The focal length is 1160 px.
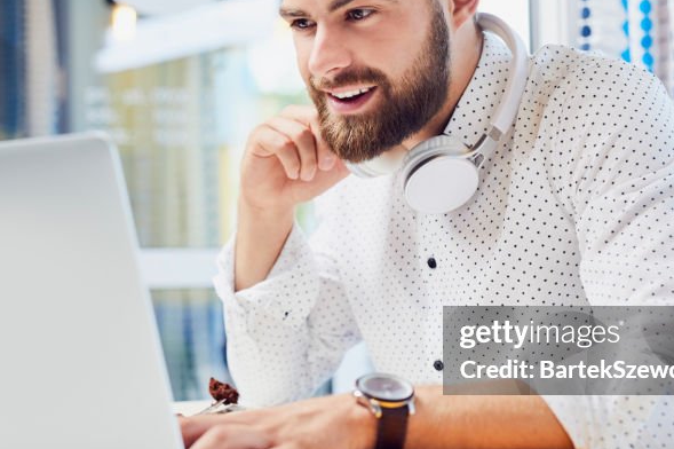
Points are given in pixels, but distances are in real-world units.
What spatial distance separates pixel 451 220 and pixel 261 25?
2.10 metres

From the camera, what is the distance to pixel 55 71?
3.41 meters

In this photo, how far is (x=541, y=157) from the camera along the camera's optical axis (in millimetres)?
1402

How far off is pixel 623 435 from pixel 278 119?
679 millimetres

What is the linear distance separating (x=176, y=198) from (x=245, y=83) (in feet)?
1.32

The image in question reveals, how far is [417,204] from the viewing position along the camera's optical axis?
1.37 meters

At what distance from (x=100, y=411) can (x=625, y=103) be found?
2.55 ft

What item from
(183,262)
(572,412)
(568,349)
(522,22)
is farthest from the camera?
(183,262)

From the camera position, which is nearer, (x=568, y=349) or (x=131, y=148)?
(x=568, y=349)

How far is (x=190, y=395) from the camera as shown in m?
3.49

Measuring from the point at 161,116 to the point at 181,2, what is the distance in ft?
1.12

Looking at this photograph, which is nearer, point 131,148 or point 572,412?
point 572,412

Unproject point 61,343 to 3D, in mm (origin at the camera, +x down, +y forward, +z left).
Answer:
(82, 796, 190)

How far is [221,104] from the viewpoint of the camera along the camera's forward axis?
3.47m

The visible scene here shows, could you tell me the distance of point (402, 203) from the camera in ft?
5.18

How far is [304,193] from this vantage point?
4.96 feet

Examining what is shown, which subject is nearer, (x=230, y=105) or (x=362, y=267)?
(x=362, y=267)

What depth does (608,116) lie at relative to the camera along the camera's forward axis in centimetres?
132

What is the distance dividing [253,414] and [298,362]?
63cm

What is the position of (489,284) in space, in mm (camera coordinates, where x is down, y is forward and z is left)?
(74, 1435, -189)

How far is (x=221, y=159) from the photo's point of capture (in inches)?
138

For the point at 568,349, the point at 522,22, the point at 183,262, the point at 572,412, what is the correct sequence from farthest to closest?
the point at 183,262
the point at 522,22
the point at 568,349
the point at 572,412

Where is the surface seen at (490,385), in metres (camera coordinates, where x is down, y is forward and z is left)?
(0.14, 1.03, -0.14)
